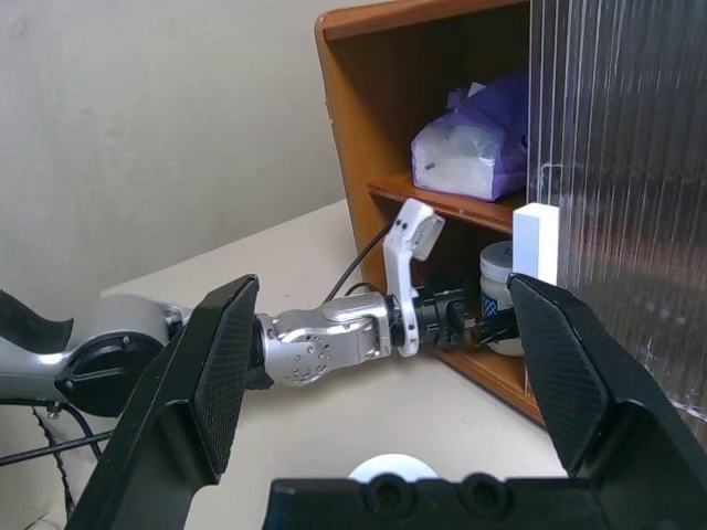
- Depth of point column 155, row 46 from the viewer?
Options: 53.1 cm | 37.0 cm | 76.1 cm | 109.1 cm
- 76.1 cm
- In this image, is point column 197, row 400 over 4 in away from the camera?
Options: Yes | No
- No
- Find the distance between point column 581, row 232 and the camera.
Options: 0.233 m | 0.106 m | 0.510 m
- 0.233 m
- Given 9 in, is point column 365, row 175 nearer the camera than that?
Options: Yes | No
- No
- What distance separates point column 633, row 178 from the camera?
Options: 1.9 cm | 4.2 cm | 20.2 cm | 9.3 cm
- 20.2 cm
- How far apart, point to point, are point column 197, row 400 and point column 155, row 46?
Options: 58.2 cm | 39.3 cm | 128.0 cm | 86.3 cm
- 86.3 cm
